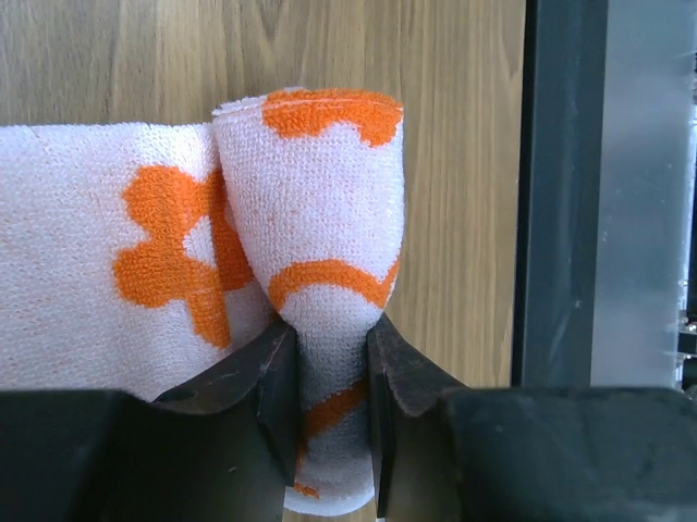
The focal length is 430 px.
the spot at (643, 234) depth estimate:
47.9 centimetres.
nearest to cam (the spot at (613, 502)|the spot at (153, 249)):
The spot at (613, 502).
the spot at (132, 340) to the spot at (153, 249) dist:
2.4 centimetres.
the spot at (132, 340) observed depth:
10.8 centimetres.
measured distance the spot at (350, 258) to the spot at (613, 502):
8.7 centimetres.
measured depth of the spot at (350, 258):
11.2 centimetres.
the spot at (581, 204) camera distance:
34.2 centimetres.
